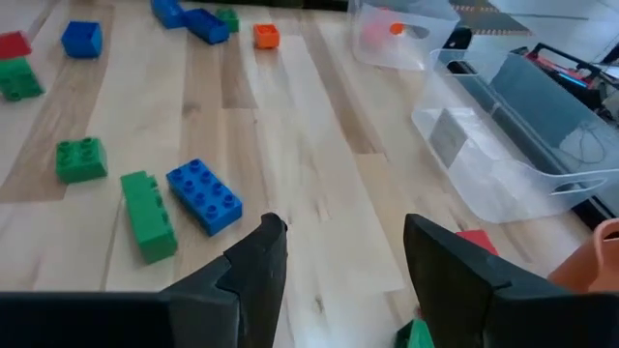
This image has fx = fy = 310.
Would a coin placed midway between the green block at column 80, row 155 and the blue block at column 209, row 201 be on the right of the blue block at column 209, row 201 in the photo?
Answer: no
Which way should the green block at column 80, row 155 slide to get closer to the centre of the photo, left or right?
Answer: right
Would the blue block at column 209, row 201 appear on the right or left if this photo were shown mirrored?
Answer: right
